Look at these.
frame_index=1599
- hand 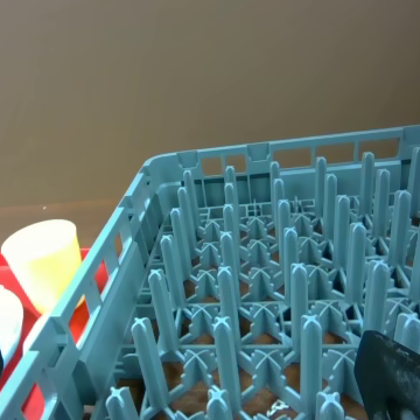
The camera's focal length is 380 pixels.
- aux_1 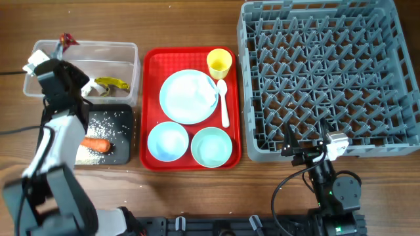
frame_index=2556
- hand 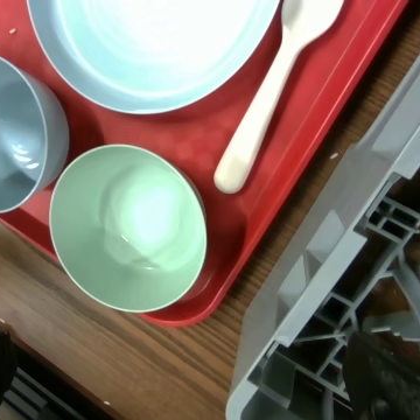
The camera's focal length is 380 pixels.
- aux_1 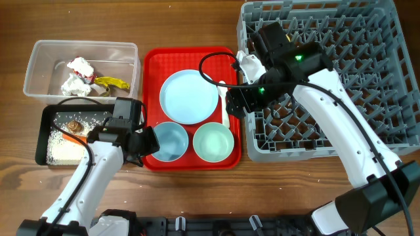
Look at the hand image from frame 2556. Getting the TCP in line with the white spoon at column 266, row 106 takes 6 centimetres right and 3 centimetres up.
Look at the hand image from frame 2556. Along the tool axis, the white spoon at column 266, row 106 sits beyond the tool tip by 18 centimetres.
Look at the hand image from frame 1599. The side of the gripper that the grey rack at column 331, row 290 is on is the right.
